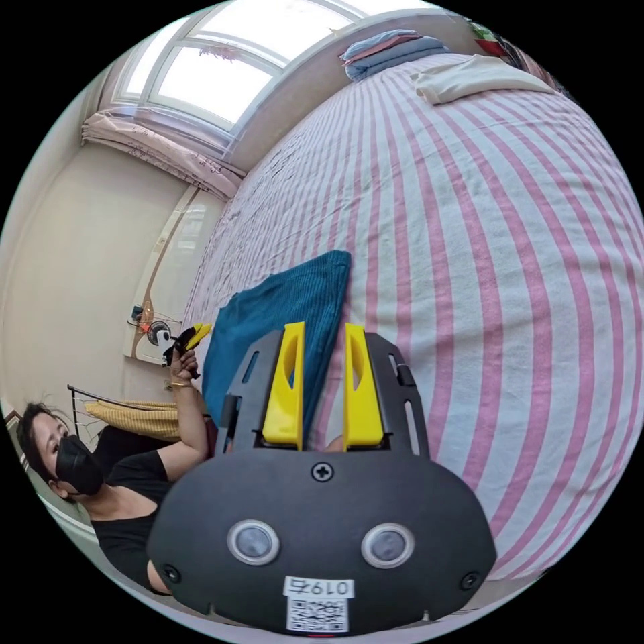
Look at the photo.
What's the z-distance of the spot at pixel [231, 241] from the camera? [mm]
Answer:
1006 mm, roughly.
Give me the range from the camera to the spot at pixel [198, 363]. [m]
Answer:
0.836 m.
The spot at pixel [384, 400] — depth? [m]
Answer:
I'd estimate 0.072 m.
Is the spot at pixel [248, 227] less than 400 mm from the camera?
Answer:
no
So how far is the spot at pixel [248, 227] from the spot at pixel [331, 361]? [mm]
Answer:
I'd say 863 mm.
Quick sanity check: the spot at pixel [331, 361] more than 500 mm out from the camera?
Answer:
no
